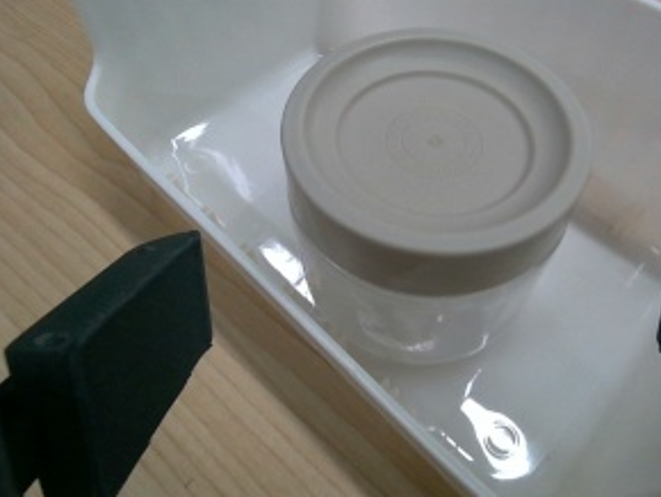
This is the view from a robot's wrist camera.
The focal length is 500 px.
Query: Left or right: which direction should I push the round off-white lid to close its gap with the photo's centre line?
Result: left
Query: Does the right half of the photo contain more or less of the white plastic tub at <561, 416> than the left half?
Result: more
